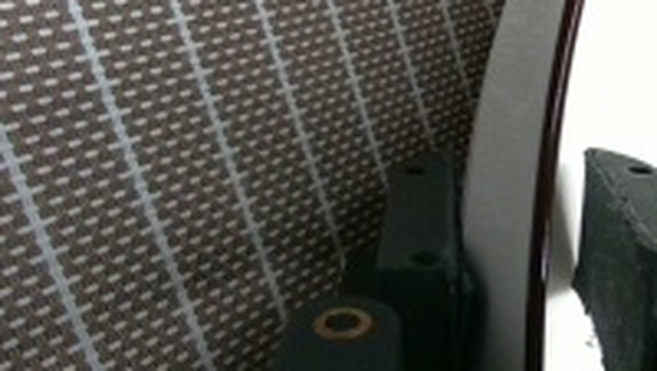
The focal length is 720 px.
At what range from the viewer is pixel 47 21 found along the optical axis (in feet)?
0.30

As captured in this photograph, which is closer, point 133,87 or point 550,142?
point 550,142

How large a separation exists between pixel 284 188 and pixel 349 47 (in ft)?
0.09

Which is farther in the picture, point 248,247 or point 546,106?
point 248,247

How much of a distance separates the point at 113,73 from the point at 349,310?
0.151ft

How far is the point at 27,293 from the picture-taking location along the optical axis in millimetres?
89

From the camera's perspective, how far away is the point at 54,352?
9.1cm

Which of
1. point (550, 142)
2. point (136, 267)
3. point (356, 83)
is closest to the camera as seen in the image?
point (550, 142)

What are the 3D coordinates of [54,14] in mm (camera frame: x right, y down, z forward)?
(-32, -21, 92)

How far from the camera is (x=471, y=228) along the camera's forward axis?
0.269ft

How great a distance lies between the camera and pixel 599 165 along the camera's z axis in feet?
0.30

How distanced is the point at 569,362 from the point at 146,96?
73mm

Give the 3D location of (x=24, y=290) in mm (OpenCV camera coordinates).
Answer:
(-34, 12, 89)

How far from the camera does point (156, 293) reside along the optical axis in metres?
0.10

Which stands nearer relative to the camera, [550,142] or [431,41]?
[550,142]

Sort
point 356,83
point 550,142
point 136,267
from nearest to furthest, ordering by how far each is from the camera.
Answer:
point 550,142
point 136,267
point 356,83

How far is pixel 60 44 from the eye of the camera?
0.303 ft

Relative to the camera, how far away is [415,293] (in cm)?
7.4

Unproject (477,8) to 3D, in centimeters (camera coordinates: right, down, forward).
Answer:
(2.9, -3.5, 13.5)

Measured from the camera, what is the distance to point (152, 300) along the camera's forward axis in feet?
0.32

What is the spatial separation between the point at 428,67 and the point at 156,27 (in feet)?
0.16

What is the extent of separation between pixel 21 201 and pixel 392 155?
0.06 m

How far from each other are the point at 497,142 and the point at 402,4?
0.05 meters
